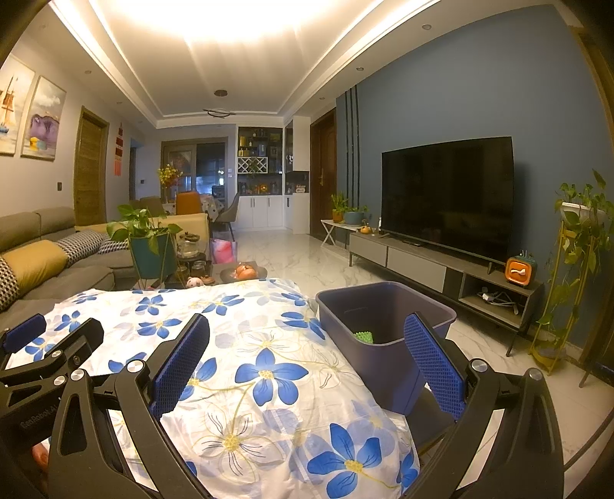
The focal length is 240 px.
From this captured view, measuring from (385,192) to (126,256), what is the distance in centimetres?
247.8

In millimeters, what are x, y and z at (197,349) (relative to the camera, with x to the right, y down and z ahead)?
(-49, 44, 92)

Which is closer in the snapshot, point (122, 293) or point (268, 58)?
point (122, 293)

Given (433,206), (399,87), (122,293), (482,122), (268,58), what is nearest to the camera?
(122,293)

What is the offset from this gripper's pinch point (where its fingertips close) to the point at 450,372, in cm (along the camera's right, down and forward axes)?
(5.2, 0.8, -6.2)

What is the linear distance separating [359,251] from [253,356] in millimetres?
2205

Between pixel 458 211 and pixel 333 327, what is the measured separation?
157.4 cm

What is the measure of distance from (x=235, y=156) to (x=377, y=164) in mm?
3353

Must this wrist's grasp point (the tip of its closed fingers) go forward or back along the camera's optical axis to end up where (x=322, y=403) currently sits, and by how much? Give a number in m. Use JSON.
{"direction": "forward", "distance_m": 0.128}

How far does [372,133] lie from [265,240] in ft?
8.211

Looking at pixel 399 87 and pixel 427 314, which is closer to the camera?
pixel 427 314

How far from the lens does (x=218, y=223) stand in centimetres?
369.6

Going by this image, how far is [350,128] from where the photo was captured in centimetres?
302.8

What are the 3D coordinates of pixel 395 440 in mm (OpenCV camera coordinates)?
(118, 245, 220)

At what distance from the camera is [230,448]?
190 millimetres

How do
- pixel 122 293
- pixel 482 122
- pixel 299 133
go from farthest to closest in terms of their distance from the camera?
pixel 299 133
pixel 482 122
pixel 122 293

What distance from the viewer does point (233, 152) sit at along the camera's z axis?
470.4 cm

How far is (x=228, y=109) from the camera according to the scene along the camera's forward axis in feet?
13.048

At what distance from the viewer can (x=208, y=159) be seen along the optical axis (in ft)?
15.153

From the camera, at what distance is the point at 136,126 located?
3311mm

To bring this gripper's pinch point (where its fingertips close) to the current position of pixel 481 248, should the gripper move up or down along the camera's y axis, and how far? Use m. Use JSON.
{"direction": "up", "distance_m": 0.064}

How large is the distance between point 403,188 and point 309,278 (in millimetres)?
1259

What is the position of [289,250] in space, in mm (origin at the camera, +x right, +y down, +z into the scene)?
(-236, -26, 3419)

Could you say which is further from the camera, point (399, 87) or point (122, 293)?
point (399, 87)

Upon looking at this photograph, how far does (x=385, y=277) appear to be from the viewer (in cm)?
224.6

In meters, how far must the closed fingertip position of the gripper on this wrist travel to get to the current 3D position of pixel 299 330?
0.297

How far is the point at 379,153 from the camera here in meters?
2.516
